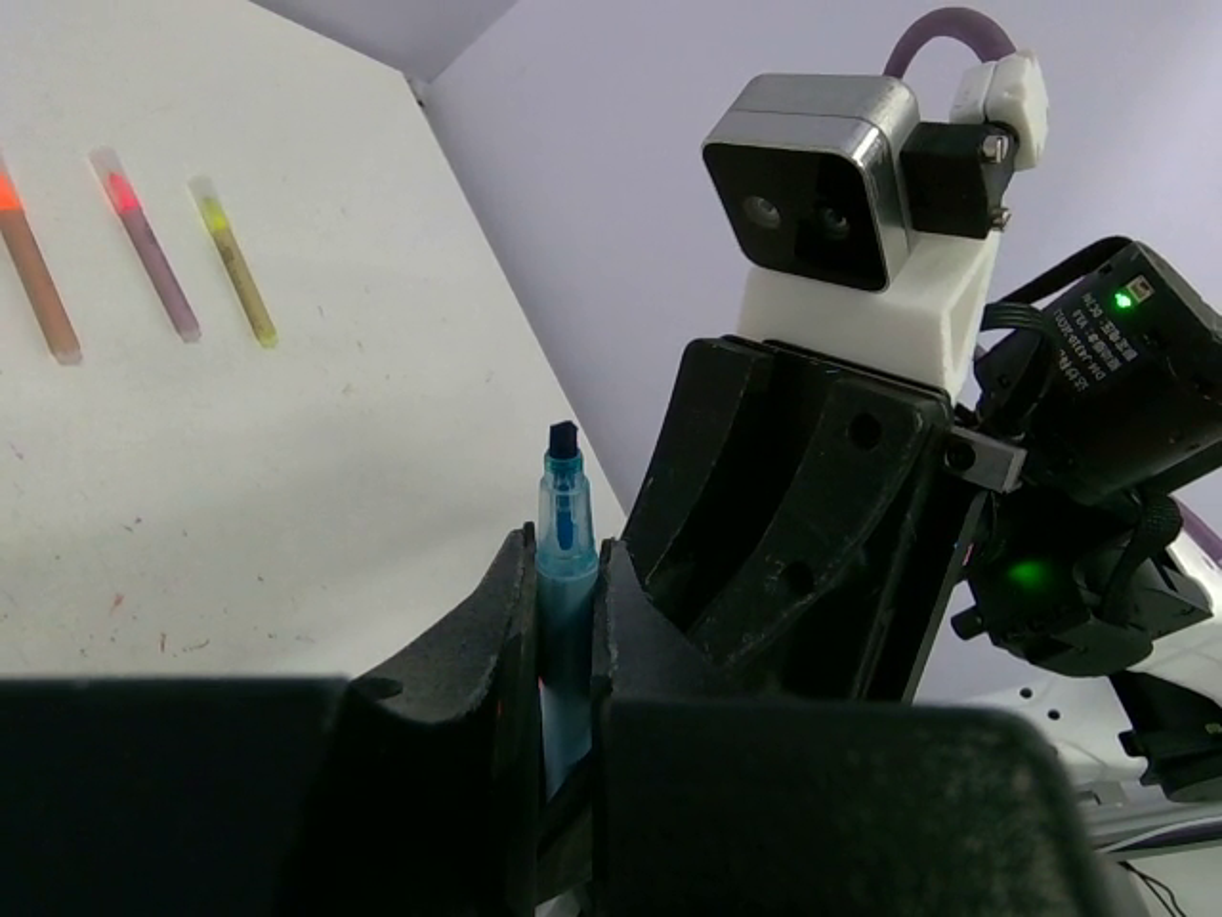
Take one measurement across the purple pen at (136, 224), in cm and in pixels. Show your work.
Real size ~ 12.6 cm
Edge pixels: (100, 152), (194, 340)
Apparent size = sqrt((194 - 100)**2 + (340 - 152)**2) = 210 px
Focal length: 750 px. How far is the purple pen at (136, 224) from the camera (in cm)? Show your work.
Depth = focal length * real size / apparent size = 750 * 12.6 / 210 = 45.0 cm
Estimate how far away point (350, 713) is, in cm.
3.4
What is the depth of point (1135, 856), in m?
0.651
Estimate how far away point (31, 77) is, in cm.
41.5
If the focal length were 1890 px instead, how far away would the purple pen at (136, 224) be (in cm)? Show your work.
Depth = focal length * real size / apparent size = 1890 * 12.6 / 210 = 113.4 cm
